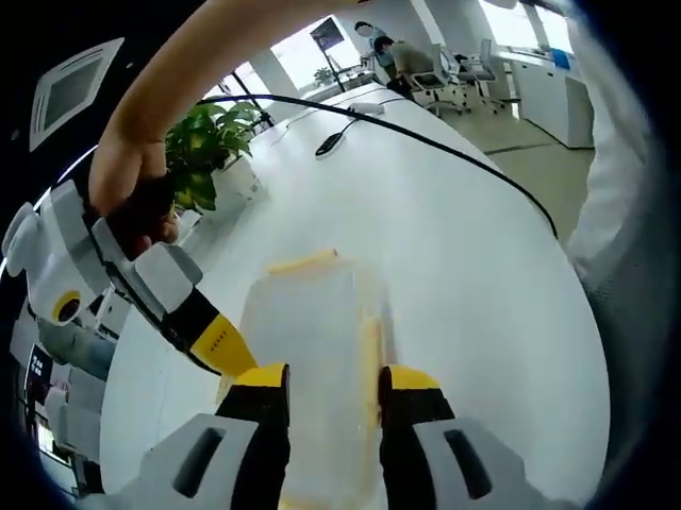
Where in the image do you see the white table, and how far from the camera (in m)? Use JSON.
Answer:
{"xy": [458, 244], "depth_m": 0.210}

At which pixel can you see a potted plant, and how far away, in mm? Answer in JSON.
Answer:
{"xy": [208, 149], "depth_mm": 378}

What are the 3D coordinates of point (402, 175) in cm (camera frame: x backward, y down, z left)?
(-32.2, -13.6, -10.3)

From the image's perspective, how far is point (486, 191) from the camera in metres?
0.231

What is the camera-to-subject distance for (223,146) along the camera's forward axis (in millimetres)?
433

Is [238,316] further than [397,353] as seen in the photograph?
Yes

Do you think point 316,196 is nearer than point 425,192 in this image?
No

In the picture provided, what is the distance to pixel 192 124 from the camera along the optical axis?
1.097 feet

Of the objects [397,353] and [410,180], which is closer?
[397,353]

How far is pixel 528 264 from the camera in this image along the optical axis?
0.158m

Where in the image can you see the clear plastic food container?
[309,351]

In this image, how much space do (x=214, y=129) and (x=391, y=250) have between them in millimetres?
446

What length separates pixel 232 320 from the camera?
290 mm

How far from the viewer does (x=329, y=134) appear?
61.7 centimetres

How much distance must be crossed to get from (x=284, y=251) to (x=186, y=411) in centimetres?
29.5

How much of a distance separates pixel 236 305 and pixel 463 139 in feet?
1.569

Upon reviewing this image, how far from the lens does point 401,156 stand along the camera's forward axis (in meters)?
0.358

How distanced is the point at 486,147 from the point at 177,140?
2.057 m

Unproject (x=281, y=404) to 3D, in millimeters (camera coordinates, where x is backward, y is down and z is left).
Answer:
(-74, 55, 21)

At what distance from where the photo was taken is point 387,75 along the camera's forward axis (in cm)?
192.4

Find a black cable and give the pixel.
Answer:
(426, 139)
